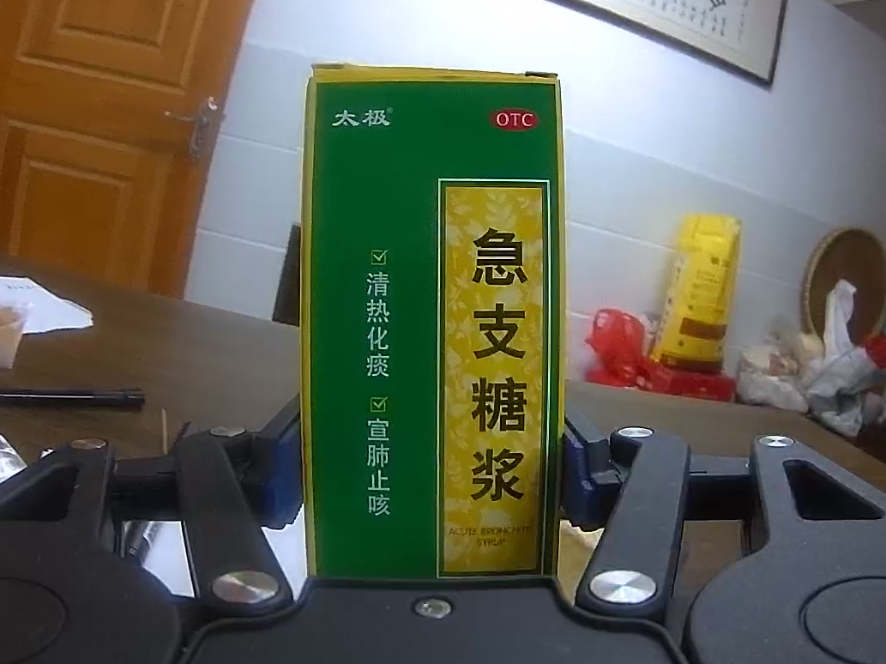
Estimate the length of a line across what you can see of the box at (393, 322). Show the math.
Real size ≈ 4.9 cm
Edges: (301, 322), (563, 322)
Size in pixels = 563 − 301 = 262 px
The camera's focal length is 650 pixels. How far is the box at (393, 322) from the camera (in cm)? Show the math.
Depth = focal length × real size ÷ size in pixels = 650 × 4.9 ÷ 262 = 12.2 cm
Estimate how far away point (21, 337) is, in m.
0.410
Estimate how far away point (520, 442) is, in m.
0.116
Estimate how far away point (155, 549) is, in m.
0.248
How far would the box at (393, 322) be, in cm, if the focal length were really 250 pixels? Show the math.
Depth = focal length × real size ÷ size in pixels = 250 × 4.9 ÷ 262 = 4.7 cm
